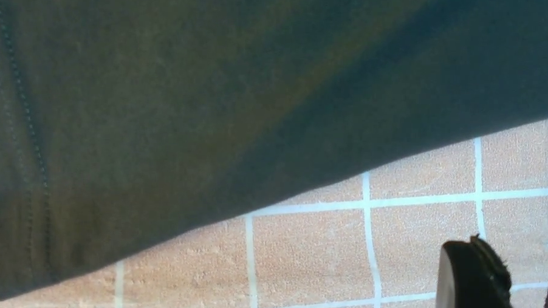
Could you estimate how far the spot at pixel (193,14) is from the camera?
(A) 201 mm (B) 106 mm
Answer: (A) 201 mm
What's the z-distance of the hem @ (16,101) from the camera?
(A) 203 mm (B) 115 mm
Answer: (A) 203 mm
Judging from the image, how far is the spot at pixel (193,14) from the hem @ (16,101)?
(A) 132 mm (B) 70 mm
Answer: (B) 70 mm
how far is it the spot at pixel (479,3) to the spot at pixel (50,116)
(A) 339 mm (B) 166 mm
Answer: (B) 166 mm
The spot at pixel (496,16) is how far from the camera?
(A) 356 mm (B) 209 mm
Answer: (B) 209 mm
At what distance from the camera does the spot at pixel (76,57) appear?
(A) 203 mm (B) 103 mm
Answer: (A) 203 mm
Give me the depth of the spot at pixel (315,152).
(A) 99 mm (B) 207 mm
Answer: (B) 207 mm
